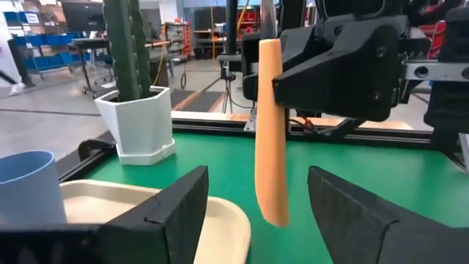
(1) How broad is the orange handle at (269, 167)?
Solution: Somewhere near 1.6cm.
(2) Give the true size of the orange handle at (269, 167) along its longest axis.
Solution: About 10.3cm.
(3) How far is it from the orange handle at (269, 167) over to the cup at (31, 202)?
Solution: Around 32.7cm, point to point.
